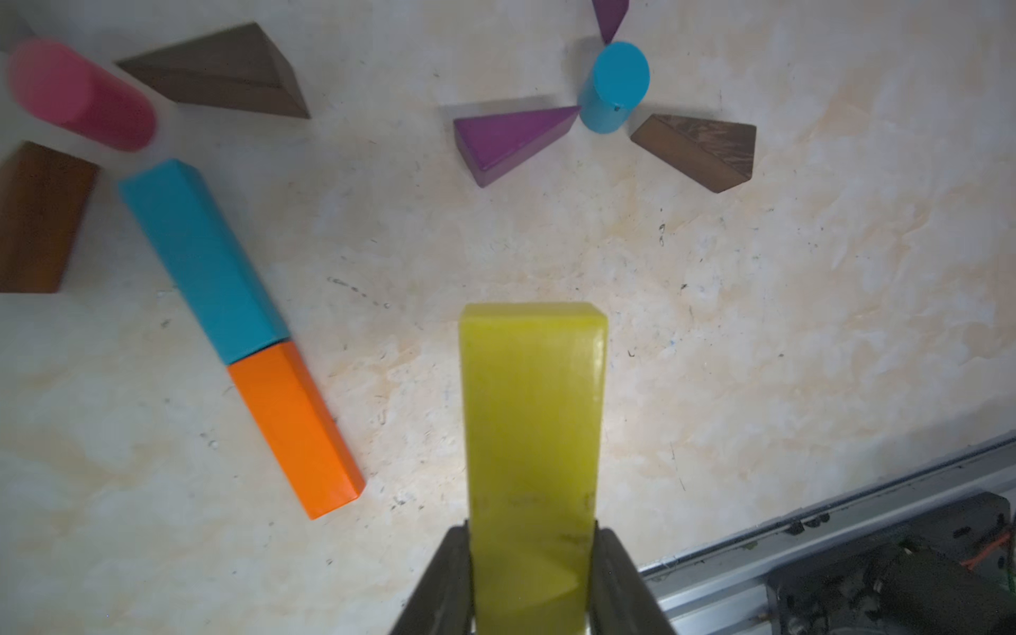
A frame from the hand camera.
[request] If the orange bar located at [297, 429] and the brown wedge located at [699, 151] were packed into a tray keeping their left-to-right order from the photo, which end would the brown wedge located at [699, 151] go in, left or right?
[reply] right
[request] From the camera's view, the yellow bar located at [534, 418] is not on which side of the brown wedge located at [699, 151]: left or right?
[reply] right
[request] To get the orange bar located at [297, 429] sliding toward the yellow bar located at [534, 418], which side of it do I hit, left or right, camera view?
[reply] left
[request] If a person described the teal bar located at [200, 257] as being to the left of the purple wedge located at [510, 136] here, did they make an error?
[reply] no
